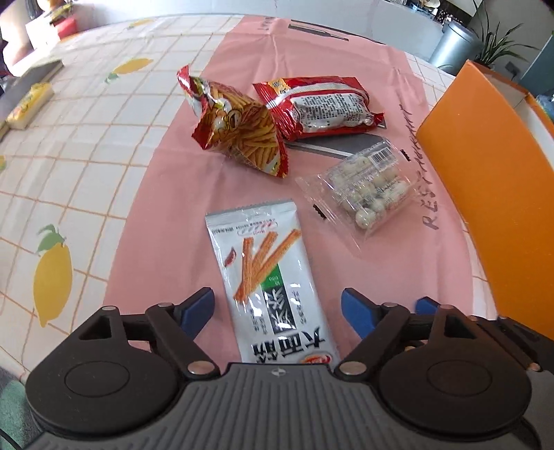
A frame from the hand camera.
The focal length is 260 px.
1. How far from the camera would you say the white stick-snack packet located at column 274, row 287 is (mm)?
That's 156 mm.
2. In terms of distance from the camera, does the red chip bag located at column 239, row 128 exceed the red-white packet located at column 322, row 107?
No.
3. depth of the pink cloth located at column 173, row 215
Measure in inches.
It's about 6.9 in away.
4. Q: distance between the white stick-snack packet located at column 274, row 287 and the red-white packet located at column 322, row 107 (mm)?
That's roughly 160 mm.
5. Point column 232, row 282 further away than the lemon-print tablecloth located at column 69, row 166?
No.
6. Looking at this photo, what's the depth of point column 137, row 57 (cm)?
25.6 cm or so.
